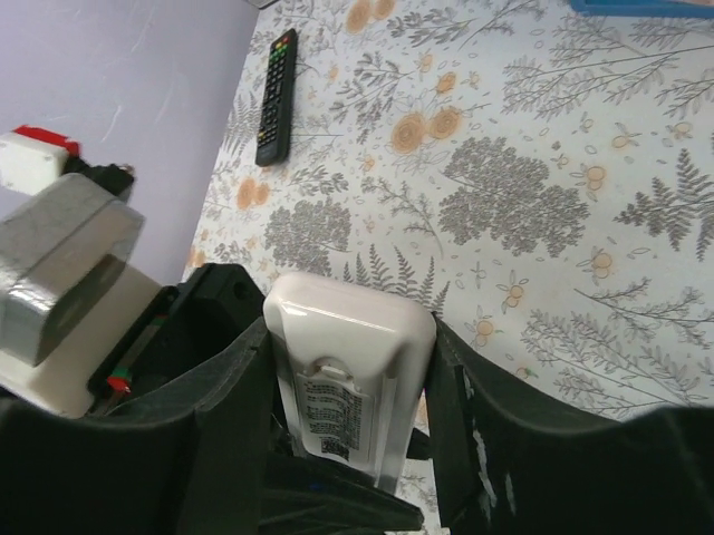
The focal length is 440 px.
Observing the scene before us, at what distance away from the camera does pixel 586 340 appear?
0.28 meters

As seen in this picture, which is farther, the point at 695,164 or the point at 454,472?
the point at 695,164

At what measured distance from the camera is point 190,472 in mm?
69

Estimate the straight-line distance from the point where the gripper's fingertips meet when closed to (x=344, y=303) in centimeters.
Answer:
3.1

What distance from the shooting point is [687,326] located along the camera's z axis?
24.7cm

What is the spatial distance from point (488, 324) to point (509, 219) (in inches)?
3.23

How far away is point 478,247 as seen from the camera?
347mm

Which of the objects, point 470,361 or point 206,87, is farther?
point 206,87

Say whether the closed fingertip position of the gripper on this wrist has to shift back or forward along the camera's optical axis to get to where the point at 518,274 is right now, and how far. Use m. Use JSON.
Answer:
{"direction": "forward", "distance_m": 0.172}

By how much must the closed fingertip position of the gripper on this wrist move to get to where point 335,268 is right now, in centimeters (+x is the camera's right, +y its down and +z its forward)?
(-2.2, -2.4, 31.0)

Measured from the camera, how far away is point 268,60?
61.8 cm

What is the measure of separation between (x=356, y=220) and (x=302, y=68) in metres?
0.24

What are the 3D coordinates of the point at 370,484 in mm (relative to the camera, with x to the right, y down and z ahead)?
(5, 85, 175)

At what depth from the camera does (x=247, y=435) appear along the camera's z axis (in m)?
0.10

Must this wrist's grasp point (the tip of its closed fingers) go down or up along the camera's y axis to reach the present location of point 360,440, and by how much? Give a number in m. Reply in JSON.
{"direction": "down", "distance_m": 0.040}

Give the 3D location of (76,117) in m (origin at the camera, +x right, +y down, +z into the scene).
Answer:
(-0.375, -0.207, 0.579)

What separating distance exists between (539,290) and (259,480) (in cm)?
25.1

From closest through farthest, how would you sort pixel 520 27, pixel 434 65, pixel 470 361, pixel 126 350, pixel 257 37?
pixel 470 361, pixel 126 350, pixel 520 27, pixel 434 65, pixel 257 37

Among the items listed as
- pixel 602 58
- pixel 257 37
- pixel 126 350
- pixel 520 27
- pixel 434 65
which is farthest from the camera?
pixel 257 37

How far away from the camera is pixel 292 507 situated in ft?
0.53

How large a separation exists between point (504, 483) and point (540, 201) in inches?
11.18

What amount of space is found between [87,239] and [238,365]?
54 millimetres

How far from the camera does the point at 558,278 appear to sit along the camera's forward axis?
11.84 inches

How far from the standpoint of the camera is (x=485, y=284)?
0.34 metres

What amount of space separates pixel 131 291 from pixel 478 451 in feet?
0.43

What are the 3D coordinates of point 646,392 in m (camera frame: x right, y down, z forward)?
(0.171, 0.071, 0.256)

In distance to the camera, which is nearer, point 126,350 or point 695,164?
point 126,350
